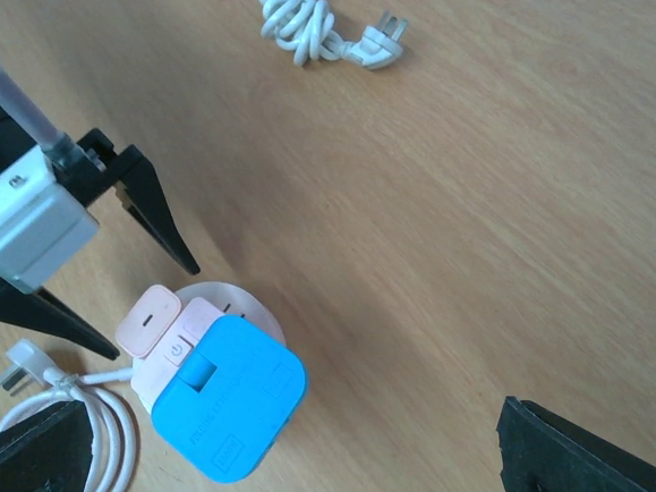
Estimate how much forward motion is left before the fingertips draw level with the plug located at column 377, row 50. about 12.5 in
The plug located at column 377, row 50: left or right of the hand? right
